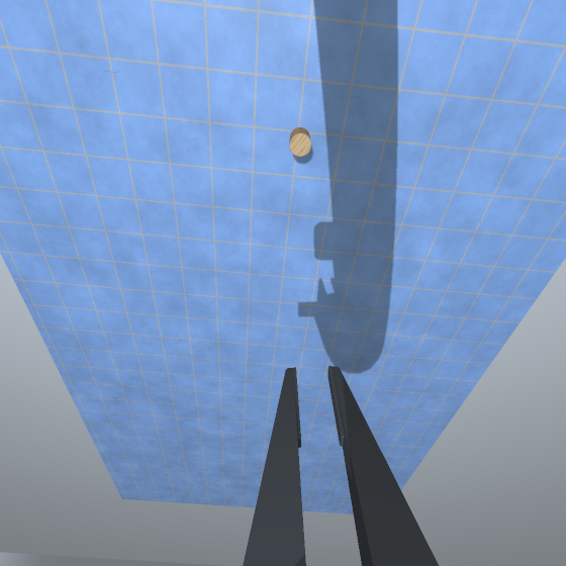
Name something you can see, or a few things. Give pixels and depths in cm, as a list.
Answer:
- cylinder (300, 142): 33.5 cm

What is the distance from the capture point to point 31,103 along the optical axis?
0.35 meters

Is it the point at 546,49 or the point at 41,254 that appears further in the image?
the point at 41,254

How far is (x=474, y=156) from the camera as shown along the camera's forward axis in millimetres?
373

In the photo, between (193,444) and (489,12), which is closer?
(489,12)

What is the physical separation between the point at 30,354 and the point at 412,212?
1832 millimetres

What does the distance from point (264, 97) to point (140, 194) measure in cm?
19.6

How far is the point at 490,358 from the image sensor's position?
57.1 cm

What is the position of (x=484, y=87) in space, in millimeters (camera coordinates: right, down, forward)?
(210, -204, 333)

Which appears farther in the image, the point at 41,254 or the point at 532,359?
the point at 532,359

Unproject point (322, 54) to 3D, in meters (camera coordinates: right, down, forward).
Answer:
(0.040, -0.230, 0.320)

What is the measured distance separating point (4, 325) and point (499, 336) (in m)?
1.84

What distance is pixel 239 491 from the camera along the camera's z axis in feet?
3.03

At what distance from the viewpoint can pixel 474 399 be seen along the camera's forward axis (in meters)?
1.65

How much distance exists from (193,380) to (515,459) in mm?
2312

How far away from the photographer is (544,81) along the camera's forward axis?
329 millimetres

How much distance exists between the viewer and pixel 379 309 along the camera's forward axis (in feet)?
1.68

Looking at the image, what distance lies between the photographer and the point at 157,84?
33.9cm
